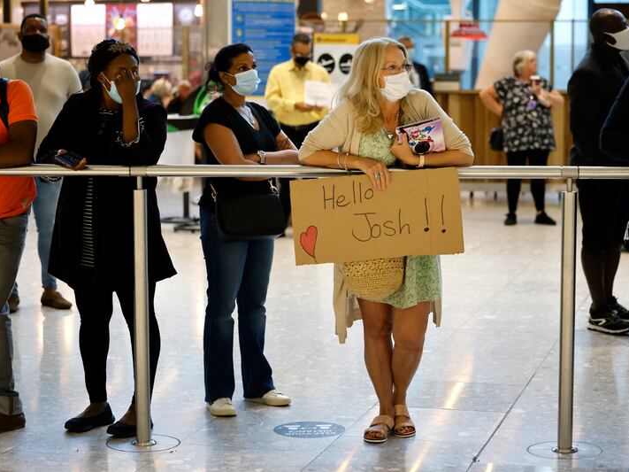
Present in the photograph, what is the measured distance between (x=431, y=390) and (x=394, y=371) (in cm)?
124

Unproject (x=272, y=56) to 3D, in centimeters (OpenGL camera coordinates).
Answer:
(-45, 189, -2104)

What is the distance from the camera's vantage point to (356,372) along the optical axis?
9793 mm

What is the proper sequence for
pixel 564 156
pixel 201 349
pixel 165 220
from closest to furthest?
1. pixel 201 349
2. pixel 165 220
3. pixel 564 156

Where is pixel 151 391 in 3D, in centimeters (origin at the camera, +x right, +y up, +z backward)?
(-70, -67, -857)

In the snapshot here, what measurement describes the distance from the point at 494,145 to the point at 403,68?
13.0 m

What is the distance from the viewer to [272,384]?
8.94 metres

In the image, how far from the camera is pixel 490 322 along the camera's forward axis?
12.0 meters

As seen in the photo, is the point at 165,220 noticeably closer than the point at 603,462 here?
No

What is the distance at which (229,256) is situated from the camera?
27.6ft

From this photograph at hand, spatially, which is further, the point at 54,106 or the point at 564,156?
the point at 564,156

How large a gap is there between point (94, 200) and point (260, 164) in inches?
27.0

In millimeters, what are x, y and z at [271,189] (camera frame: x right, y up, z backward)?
(-184, 199, -8511)

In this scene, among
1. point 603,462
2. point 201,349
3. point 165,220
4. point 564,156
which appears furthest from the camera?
point 564,156

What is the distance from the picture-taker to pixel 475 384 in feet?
30.8

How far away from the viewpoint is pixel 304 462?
24.2ft

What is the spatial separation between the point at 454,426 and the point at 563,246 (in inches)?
48.5

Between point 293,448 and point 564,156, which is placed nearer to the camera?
point 293,448

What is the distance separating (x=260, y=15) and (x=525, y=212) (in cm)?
414

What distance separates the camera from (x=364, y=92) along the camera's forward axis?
303 inches

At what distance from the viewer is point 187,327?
11898 millimetres

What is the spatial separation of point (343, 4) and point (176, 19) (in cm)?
251

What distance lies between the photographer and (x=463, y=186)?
25.2 metres
